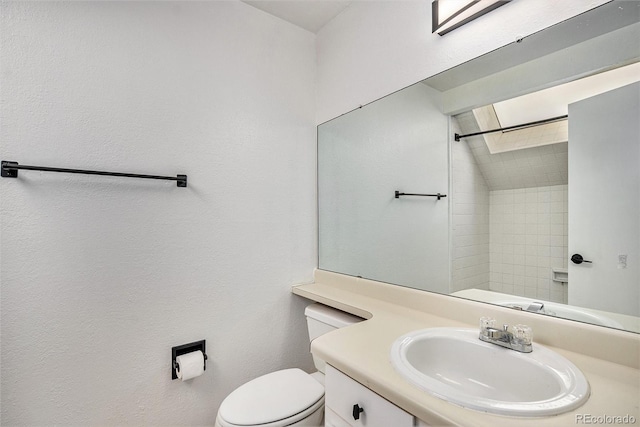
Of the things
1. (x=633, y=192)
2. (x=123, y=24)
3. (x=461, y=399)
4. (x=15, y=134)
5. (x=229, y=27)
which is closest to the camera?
(x=461, y=399)

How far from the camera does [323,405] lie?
124cm

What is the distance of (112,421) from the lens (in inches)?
49.3

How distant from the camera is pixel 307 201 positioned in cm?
187

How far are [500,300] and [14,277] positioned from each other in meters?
1.75

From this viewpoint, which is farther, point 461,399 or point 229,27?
point 229,27

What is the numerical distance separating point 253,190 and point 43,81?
93cm

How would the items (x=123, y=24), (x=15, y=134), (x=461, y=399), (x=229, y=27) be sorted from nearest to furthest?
(x=461, y=399) → (x=15, y=134) → (x=123, y=24) → (x=229, y=27)

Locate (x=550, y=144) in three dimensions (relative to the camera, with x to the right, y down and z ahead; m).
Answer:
(0.75, -0.23, 0.98)

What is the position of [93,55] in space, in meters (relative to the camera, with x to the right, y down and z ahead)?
(-0.94, -0.65, 1.24)

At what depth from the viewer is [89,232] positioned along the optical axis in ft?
3.99

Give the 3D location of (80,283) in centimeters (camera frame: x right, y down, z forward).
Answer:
(-96, 28, 120)

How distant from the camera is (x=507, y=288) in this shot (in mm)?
1058

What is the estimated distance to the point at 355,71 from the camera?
1.68 m

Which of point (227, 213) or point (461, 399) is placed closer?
point (461, 399)

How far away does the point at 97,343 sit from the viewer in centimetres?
123

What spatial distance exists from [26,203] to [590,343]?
1903mm

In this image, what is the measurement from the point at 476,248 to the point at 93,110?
1644 millimetres

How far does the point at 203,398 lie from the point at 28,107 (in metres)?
1.45

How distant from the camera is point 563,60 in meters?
0.96

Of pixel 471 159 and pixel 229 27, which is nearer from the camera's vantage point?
pixel 471 159

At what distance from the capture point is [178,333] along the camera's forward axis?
1405 mm

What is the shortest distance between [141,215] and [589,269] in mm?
1658
